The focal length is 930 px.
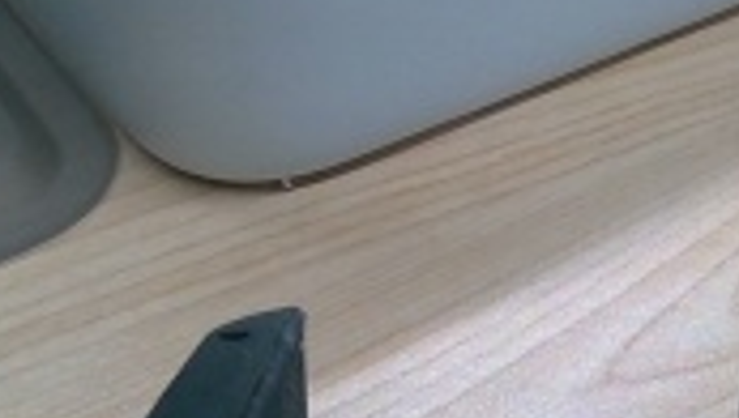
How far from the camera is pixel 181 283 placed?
165 millimetres

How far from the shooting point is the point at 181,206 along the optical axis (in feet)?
0.585

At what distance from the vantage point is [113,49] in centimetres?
16.9

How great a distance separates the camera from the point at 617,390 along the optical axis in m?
0.150

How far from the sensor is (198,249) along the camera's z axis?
17.1 cm

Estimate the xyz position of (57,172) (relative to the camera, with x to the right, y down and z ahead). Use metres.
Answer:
(-0.059, -0.006, 0.183)

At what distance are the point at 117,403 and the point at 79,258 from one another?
33mm

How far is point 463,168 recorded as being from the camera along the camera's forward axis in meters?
0.191

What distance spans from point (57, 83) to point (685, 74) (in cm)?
14.0

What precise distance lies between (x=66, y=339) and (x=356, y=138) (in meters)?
0.065

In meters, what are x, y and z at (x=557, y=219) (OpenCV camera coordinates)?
(0.037, 0.002, 0.180)

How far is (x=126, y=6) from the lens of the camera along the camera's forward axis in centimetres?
15.8

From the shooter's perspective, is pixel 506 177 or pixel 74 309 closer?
pixel 74 309

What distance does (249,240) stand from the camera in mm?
173

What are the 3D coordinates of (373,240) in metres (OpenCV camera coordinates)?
(0.001, 0.006, 0.174)

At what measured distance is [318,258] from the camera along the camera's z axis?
0.560 feet

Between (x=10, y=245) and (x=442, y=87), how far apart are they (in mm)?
85

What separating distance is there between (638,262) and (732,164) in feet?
0.133

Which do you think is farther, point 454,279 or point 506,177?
point 506,177
